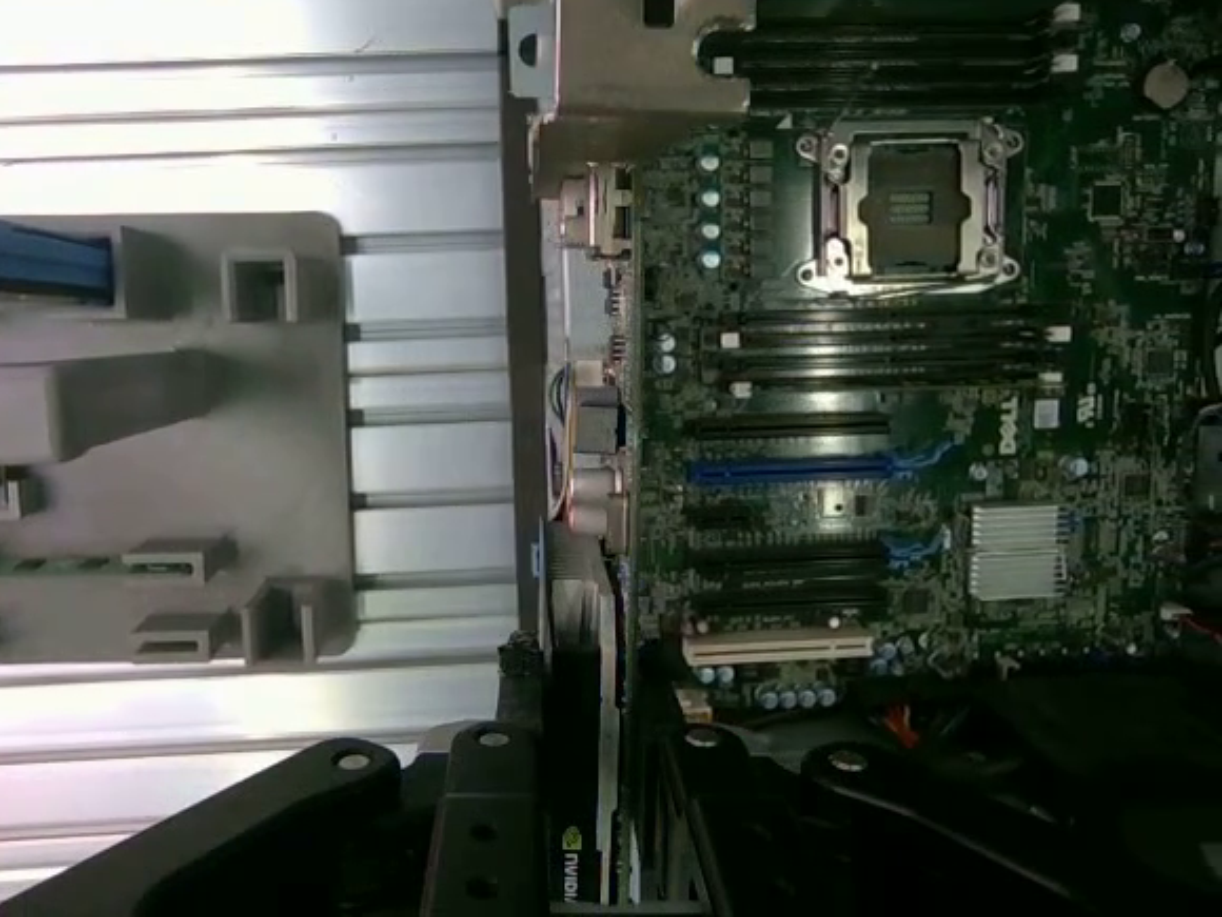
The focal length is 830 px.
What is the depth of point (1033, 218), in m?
0.370
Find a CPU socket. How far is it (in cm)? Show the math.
Location: (911, 205)
Edges: (818, 208), (1003, 208)
Apparent size = 1003 - 818 = 185 px
Physical size: about 8.4 cm
Distance from the camera = focal length * physical size / apparent size = 830 * 8.4 / 185 = 37.7 cm
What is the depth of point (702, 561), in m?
0.383
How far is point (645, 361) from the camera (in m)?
0.370
